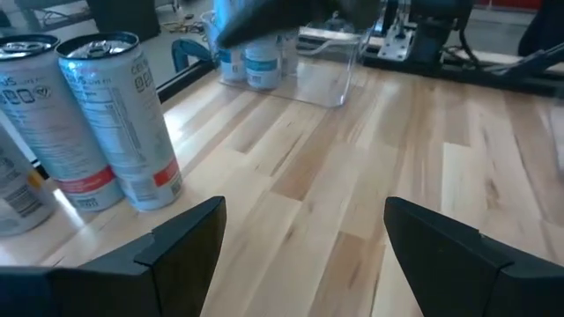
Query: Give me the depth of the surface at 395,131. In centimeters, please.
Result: Somewhere near 39.3 cm.
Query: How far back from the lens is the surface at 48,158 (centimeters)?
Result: The camera is 23.3 cm from the surface at 48,158.
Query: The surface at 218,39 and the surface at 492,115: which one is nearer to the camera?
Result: The surface at 218,39.
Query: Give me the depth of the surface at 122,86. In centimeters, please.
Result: Around 20.3 cm.
